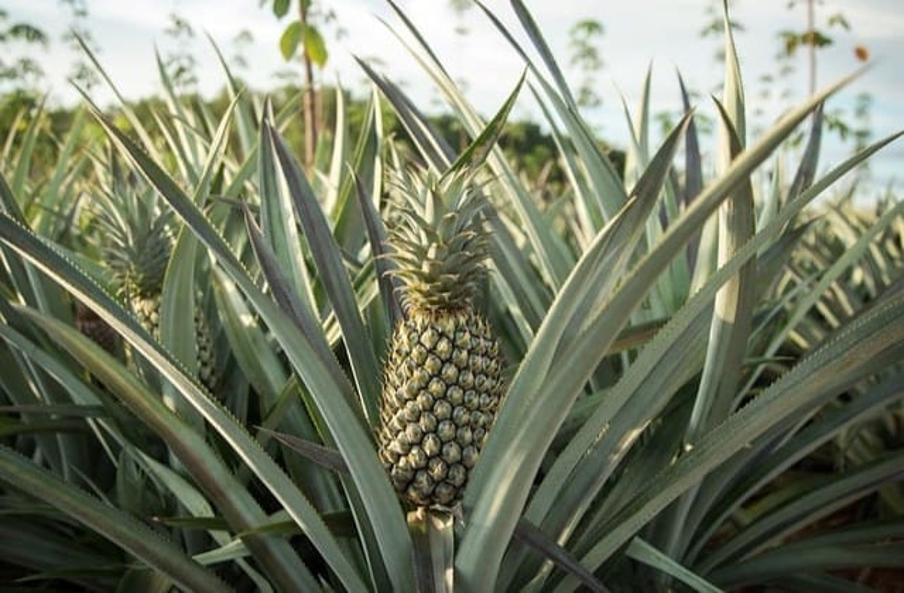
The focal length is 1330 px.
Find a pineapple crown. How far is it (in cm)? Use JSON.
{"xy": [438, 239], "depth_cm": 116.4}
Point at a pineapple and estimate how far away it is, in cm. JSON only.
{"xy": [437, 342], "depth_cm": 117.6}
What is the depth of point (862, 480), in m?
1.42
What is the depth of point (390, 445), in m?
1.21
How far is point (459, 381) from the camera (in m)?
1.18
